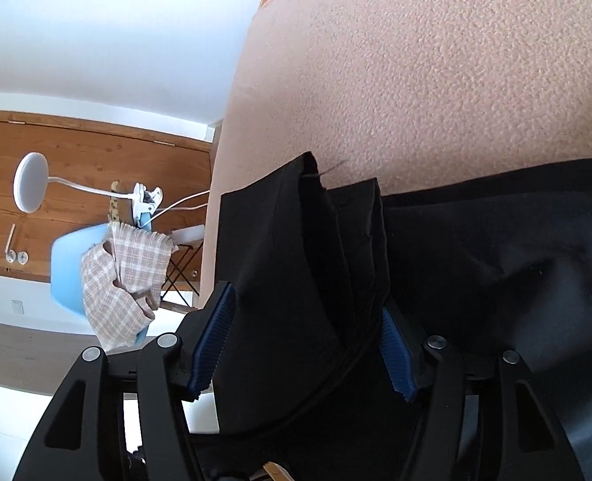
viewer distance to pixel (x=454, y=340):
85 millimeters.
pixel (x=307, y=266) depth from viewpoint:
110 millimeters.
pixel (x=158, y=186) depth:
1208 millimeters.
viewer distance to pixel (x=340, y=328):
105 millimeters.
